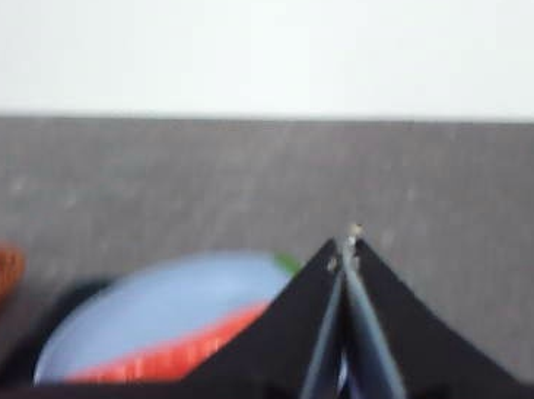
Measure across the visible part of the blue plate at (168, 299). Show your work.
Real size ≈ 16.3 cm
Edge pixels: (45, 345), (276, 261)
Size in the image = √((276 - 45)² + (345 - 261)²) = 246 px
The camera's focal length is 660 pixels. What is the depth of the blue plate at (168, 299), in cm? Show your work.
Depth = focal length · real size / size in the image = 660 · 16.3 / 246 = 43.7 cm
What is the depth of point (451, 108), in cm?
80.6
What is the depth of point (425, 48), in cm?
78.1
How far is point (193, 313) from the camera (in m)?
0.477
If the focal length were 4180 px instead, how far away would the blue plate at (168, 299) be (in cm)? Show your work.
Depth = focal length · real size / size in the image = 4180 · 16.3 / 246 = 277.0 cm
